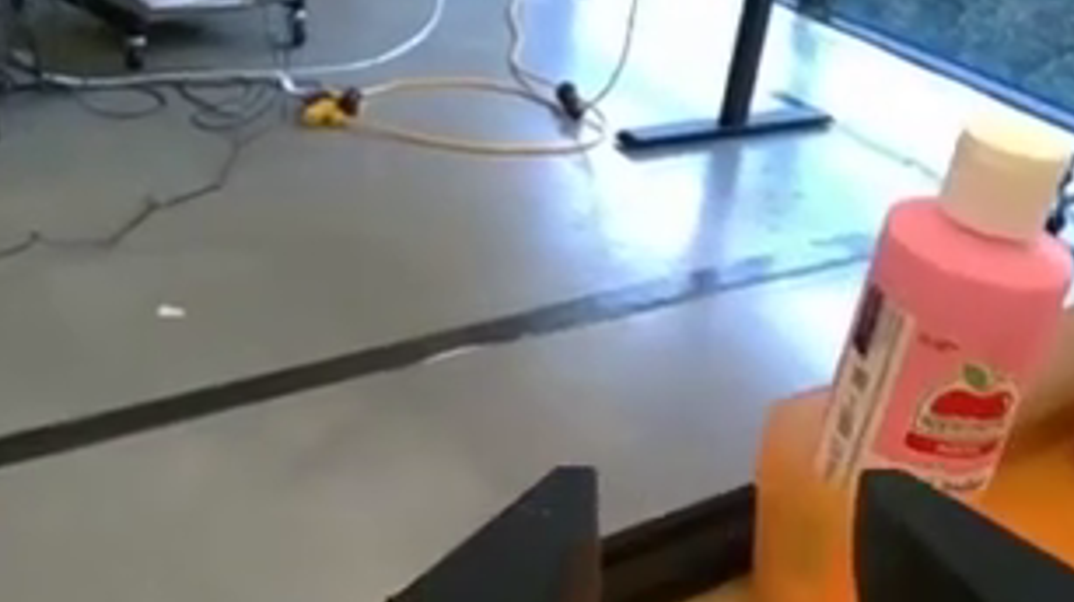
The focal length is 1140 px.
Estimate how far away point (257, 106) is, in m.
2.75
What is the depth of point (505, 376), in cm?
196.1
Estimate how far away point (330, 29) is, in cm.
329.7
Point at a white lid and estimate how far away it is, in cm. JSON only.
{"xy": [1009, 162], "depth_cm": 27.2}
